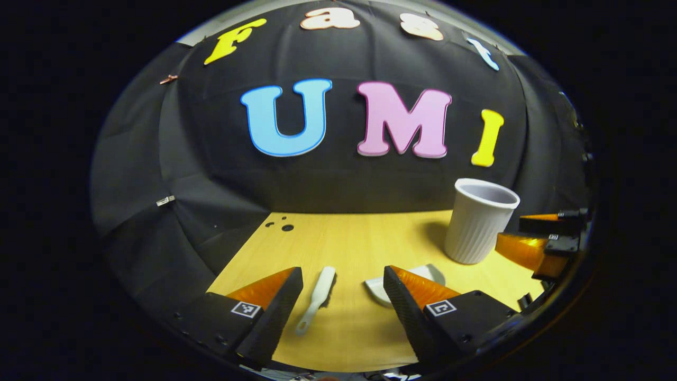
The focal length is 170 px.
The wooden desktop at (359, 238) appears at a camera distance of 50 centimetres.
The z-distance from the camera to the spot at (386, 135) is 43 centimetres.
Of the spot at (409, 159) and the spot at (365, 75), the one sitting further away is the spot at (409, 159).
